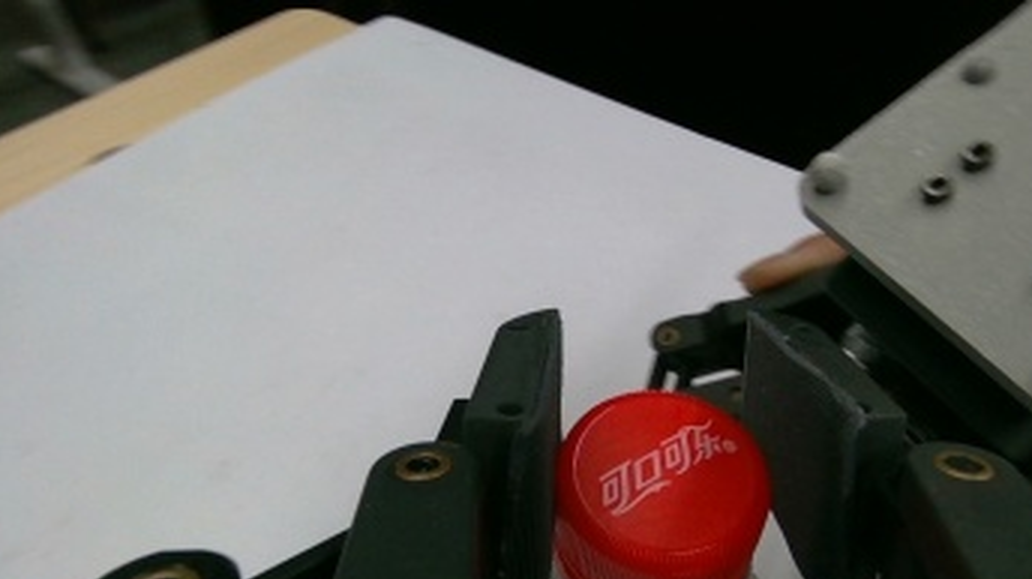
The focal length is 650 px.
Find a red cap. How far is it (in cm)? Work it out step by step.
Position in the image: (664, 472)
Opposite edges: (559, 494), (756, 534)
Span in the image = √((756 − 559)² + (534 − 494)²) = 201 px
Real span ≈ 2.7 cm
Depth = focal length × real span / span in the image = 650 × 2.7 / 201 = 8.7 cm
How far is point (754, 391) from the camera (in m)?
0.111
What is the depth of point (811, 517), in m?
0.089
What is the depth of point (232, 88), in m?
0.475
